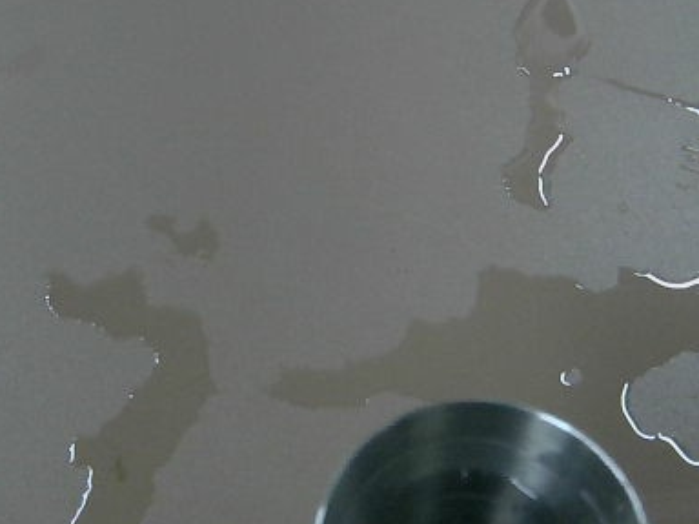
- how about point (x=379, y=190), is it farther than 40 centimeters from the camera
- No
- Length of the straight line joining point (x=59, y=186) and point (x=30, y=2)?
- 12.1 centimeters
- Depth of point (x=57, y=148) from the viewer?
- 33.4 centimeters
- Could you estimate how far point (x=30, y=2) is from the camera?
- 39.3 centimeters
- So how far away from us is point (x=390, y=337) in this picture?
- 27.5 centimeters
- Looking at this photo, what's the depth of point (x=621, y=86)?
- 34.7 centimeters
